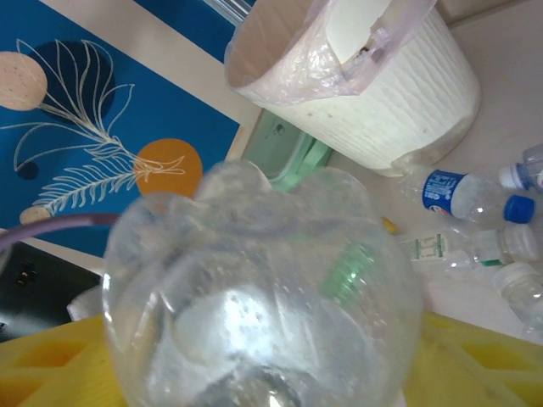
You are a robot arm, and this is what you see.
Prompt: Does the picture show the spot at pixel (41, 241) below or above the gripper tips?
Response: In the picture, the spot at pixel (41, 241) is above the gripper tips.

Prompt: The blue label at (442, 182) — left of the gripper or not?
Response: No.

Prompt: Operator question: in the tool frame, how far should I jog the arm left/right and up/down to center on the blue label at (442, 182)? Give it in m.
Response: Shift 0.213 metres right and 0.092 metres down.

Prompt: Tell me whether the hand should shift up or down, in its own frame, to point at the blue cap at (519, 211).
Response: Go down.

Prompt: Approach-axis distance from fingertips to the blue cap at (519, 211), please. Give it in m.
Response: About 0.252 metres along the axis.

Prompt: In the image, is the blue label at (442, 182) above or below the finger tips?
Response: The blue label at (442, 182) appears above the finger tips in the image.

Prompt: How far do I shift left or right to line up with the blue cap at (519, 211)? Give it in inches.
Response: For the blue cap at (519, 211): 10.6 inches right.

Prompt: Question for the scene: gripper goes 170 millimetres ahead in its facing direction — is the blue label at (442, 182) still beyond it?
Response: Yes.

